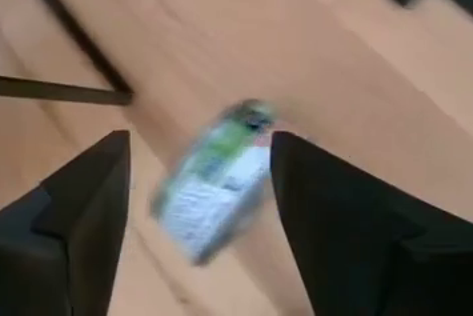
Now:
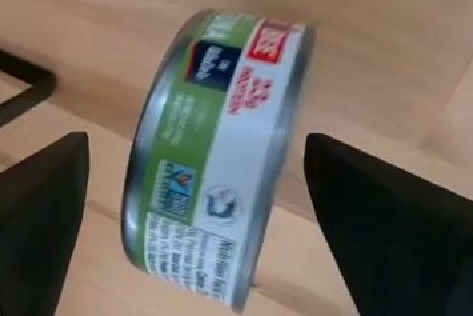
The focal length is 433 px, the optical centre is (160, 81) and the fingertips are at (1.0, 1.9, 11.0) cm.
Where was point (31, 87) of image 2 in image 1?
[113, 91]
